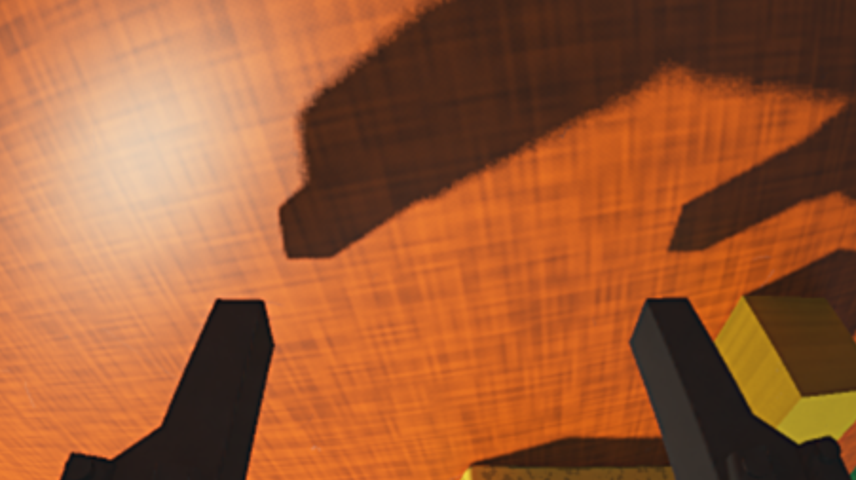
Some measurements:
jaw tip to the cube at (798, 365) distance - 8.3 cm
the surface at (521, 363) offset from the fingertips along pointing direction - 1.9 cm
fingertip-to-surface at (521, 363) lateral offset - right by 1.9 cm
